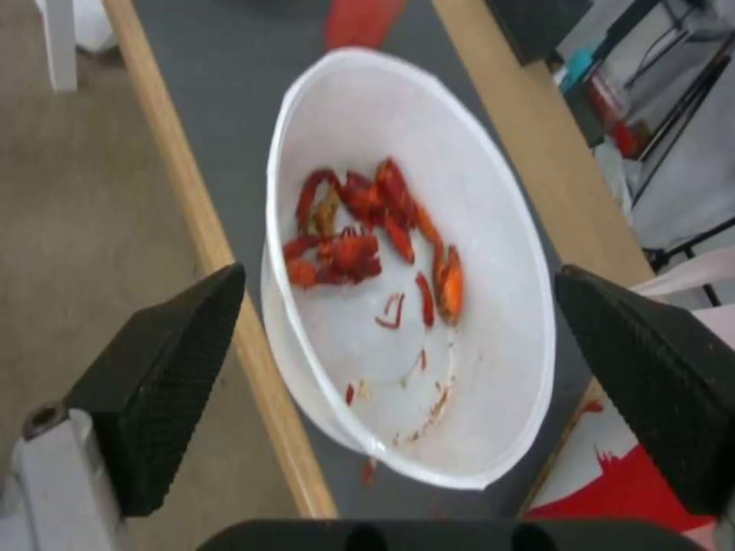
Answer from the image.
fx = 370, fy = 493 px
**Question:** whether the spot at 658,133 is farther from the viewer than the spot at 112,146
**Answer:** yes

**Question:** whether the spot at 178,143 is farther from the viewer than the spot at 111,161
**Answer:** no

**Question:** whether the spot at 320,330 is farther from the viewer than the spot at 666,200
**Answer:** no

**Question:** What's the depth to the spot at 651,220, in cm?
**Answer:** approx. 253.6 centimetres

